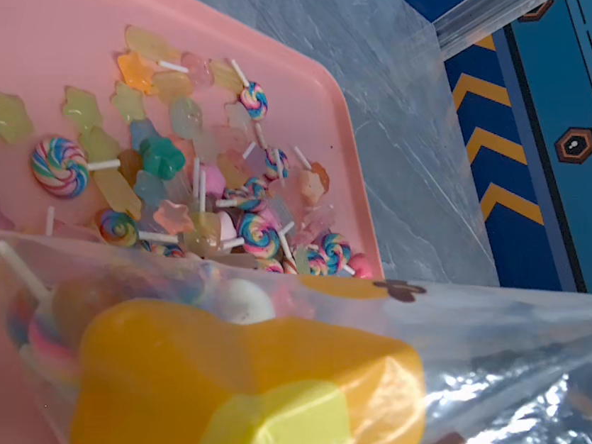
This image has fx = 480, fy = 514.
Operator: what depth is the spot at pixel (405, 187) at
Robot: 514mm
Operator: Between the spot at pixel (401, 208) and the spot at pixel (267, 32), how far is it?
Robot: 202mm
Operator: The spot at pixel (401, 208) closer than 300mm to the lens? Write 1 for yes and 0 for no.
Robot: 0
Operator: How do the spot at pixel (88, 59) and the spot at pixel (585, 162) compare, which is closer to the camera?
Robot: the spot at pixel (88, 59)
Operator: How much farther away does the spot at pixel (534, 240) sit than the spot at pixel (267, 32)?
Robot: 308mm
Operator: Distance between the spot at pixel (586, 186) and the spot at pixel (88, 59) please
Robot: 642mm
Operator: Give me the range from the camera to the spot at pixel (586, 186).
Robot: 680mm
